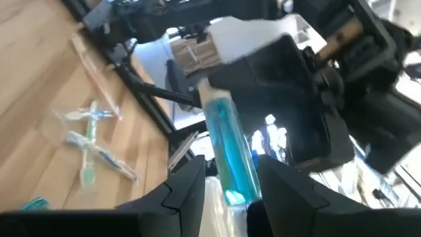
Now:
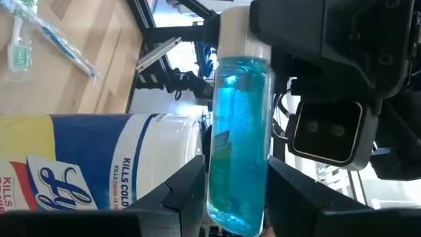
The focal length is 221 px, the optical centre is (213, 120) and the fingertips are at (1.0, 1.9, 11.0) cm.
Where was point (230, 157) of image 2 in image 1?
[228, 165]
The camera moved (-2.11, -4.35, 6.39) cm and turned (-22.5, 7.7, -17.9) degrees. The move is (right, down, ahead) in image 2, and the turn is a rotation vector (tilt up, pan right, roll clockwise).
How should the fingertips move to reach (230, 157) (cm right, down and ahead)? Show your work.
Same point in image 1: (228, 165)
Lens distortion: small
Without the rotation = (228, 165) rotated by (22.5, -7.7, 17.9) degrees = (197, 76)
Shift in y = 76 - 157 = -81 px
Pixels from centre = 76 - 120 = -44 px
Depth = (focal length * move down - pixels from centre * move ahead) / shift = (221 * (-4.35) - (-44) * 6.39) / (-81) = (-961.35 - (-281.16)) / (-81) = -680.19 / (-81) = 8.4 cm
Right of the camera = (x - centre x) * depth / focal length = (230 - 213) * 8.4 / 221 = 0.6 cm
Down from the camera = (y - centre y) * depth / focal length = (157 - 120) * 8.4 / 221 = 1.4 cm
From the fingertips = (right, down, depth) - fingertips = (0.6, 1.4, 8.4) - (1.0, 1.9, 11.0) = (-0.4, -0.5, -2.6) cm
Between the fingers? maybe
